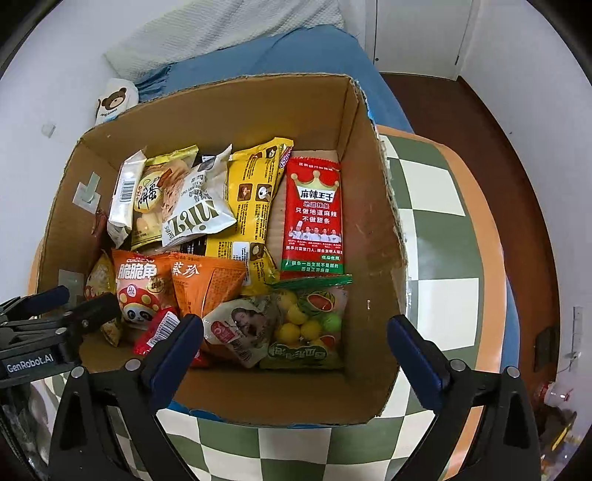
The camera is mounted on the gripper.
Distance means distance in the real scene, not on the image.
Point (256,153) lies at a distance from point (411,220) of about one hundred eighty-one millimetres.
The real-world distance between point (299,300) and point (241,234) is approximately seventy-five millimetres.
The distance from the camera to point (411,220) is two hundred nineteen millimetres.
